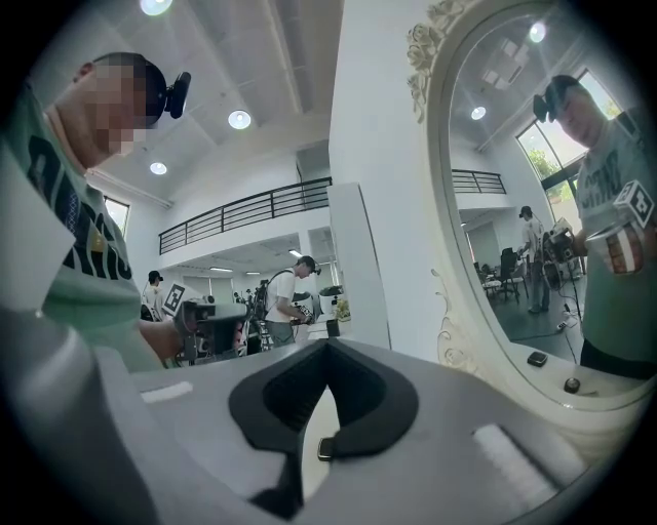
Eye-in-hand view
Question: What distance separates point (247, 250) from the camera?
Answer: 362.1 cm

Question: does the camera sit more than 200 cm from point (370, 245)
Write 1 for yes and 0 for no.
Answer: 0

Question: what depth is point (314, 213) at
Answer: 307.4 cm

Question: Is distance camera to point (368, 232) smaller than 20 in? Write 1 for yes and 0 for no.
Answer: 0

